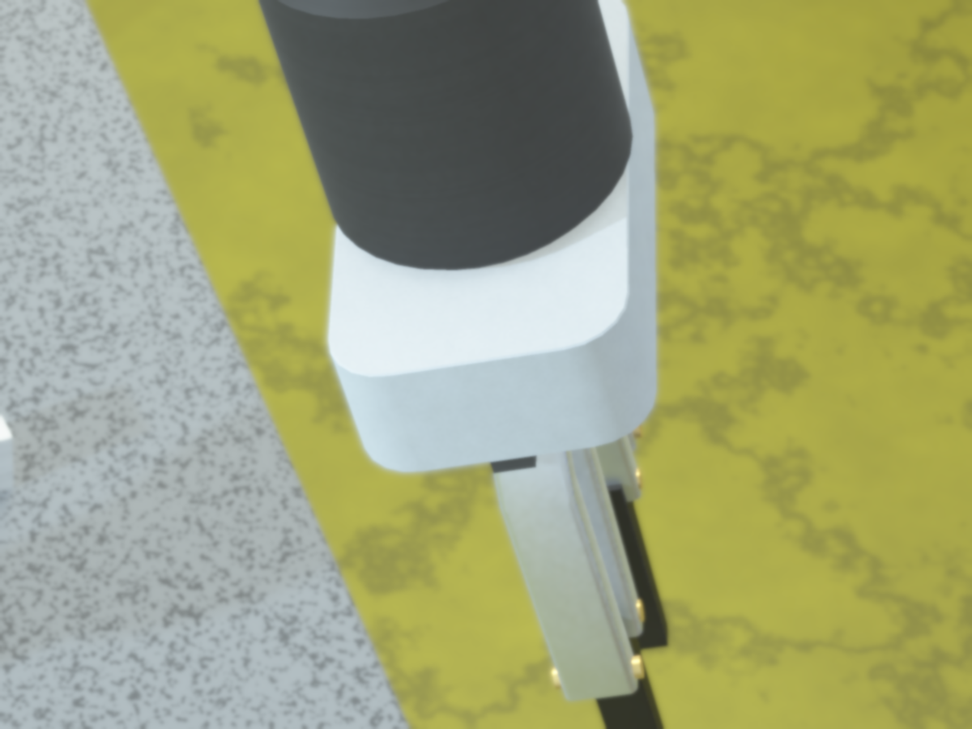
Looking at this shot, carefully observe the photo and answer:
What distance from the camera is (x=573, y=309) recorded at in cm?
74.6

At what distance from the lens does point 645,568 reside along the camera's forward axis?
2.866ft

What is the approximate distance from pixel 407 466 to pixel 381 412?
0.014 m

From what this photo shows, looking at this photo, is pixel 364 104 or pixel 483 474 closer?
pixel 364 104

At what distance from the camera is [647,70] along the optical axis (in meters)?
2.655

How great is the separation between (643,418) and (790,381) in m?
1.704

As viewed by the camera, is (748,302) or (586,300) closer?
(586,300)

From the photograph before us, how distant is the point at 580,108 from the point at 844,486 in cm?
166.4

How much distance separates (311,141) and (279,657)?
1.784 ft

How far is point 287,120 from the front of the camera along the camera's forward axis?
102.43 inches

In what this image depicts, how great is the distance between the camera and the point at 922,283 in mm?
2523

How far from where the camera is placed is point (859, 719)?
226.5cm

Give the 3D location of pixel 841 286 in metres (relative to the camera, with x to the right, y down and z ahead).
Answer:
(0.216, -0.047, 2.517)

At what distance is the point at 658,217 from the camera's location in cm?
255.4

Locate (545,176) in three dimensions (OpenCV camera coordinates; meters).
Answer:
(0.011, -0.034, 0.746)

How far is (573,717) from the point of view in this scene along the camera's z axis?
2.255 metres

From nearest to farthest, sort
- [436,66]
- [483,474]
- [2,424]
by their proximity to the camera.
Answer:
[436,66], [2,424], [483,474]

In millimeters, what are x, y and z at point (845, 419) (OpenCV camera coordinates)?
(210, 32, 2434)

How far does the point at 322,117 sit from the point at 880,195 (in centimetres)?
186.0

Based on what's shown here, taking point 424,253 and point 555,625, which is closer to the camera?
point 424,253

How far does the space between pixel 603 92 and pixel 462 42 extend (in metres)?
0.041

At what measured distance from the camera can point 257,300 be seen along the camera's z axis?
2.481 m

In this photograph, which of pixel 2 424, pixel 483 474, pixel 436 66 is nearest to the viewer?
pixel 436 66
